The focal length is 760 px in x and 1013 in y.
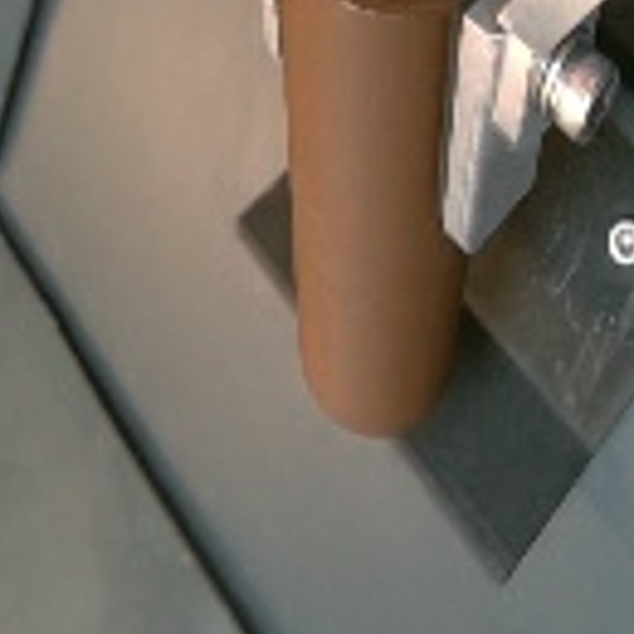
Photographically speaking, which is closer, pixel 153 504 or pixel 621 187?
pixel 621 187

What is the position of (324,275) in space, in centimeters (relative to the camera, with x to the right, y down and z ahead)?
(0.2, -0.7, 16.6)

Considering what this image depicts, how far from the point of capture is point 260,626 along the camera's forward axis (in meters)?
0.326

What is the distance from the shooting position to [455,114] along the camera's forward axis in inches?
4.90

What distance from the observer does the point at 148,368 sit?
345 mm

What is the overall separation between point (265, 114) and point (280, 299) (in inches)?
2.10

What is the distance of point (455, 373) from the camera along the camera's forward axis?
0.770 feet

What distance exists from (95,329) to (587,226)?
23.5cm

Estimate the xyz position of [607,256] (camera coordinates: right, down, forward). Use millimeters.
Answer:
(84, -13, 214)

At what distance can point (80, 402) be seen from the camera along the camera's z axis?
1.164 ft

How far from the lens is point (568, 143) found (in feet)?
0.708

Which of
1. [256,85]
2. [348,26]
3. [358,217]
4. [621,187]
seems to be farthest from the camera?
[256,85]

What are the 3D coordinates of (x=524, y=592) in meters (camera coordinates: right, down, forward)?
(0.069, 0.068, 0.253)

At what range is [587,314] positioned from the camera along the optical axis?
22.1 centimetres

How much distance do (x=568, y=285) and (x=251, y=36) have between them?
139 millimetres

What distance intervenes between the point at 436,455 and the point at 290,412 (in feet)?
0.285

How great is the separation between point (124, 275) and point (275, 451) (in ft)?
0.315

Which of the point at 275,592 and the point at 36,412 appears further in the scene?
the point at 36,412

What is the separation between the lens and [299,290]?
182mm

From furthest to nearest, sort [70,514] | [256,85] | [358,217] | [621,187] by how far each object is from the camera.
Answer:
[70,514] → [256,85] → [621,187] → [358,217]

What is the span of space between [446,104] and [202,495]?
0.232 meters

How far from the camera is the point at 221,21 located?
0.293 meters

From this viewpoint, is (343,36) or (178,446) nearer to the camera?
(343,36)
